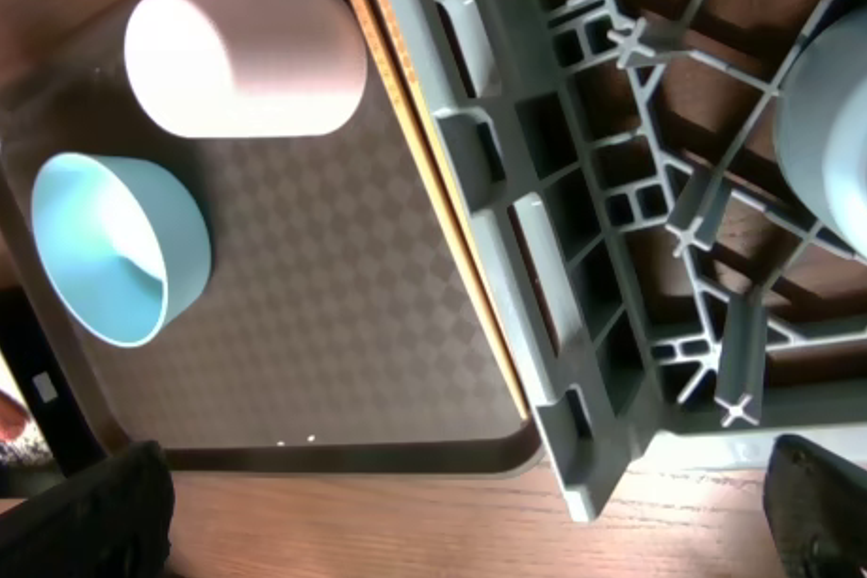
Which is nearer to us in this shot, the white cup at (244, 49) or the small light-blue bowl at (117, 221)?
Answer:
the white cup
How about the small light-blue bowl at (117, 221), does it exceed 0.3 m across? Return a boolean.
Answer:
false
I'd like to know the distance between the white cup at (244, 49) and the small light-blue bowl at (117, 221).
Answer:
22.8 cm
